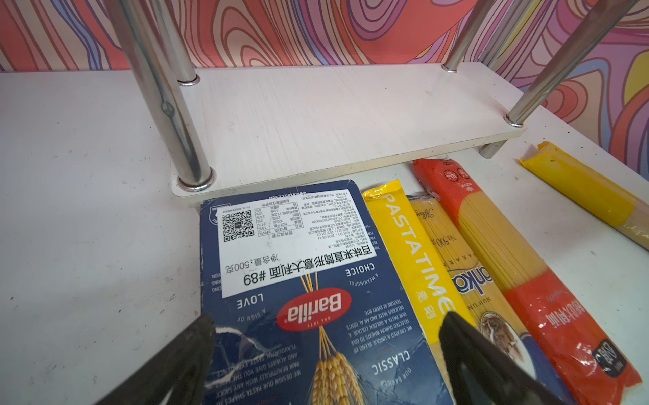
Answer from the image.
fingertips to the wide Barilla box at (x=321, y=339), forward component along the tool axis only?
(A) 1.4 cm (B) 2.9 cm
B
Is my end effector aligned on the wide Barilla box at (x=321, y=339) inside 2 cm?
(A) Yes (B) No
B
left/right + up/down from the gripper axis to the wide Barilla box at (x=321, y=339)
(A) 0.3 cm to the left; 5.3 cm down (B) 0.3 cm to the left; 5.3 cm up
A
